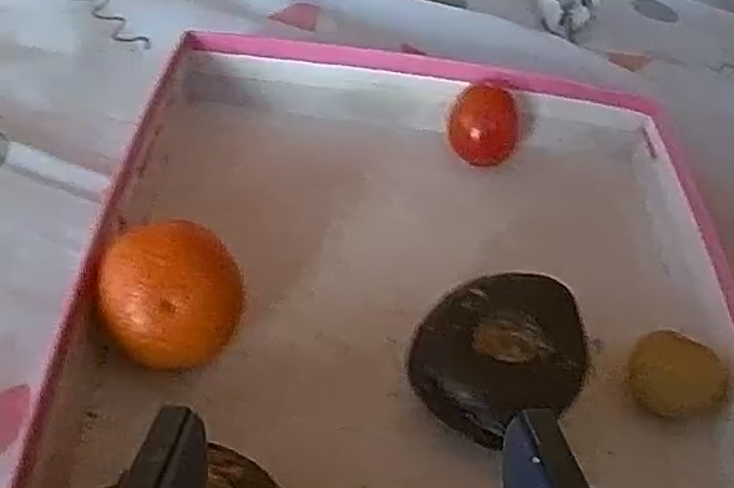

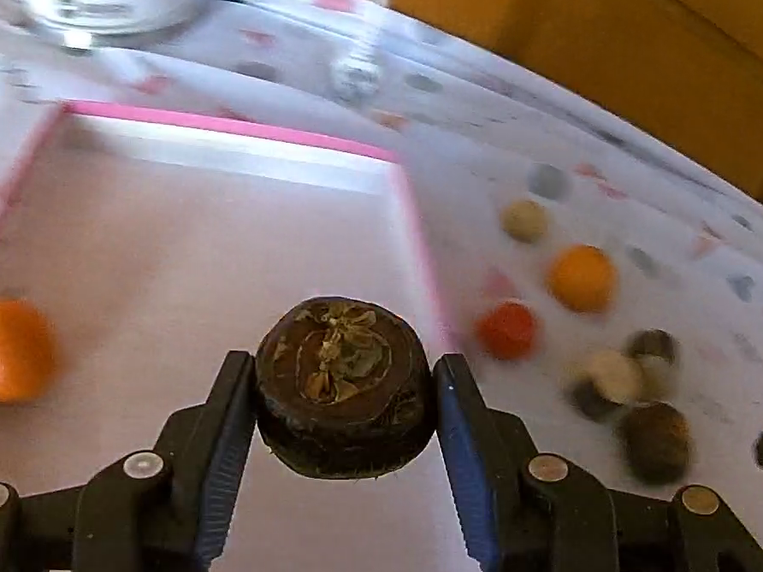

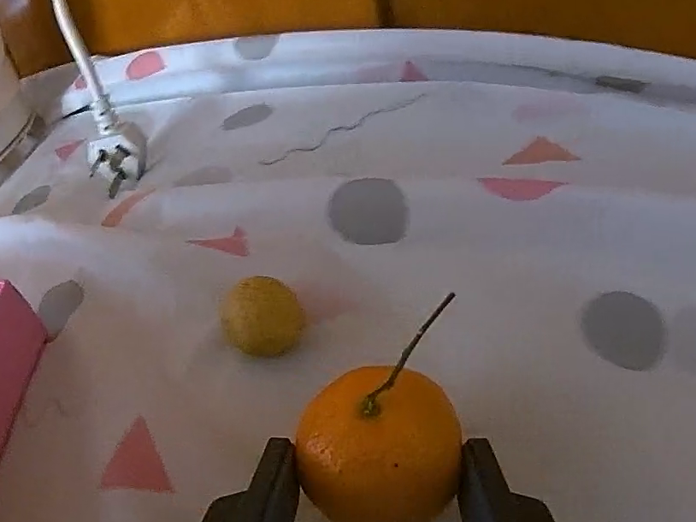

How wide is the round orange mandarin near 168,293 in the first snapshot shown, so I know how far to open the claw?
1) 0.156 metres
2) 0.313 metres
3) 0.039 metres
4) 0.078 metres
3
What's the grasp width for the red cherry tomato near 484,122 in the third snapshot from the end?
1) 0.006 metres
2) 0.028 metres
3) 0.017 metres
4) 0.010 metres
2
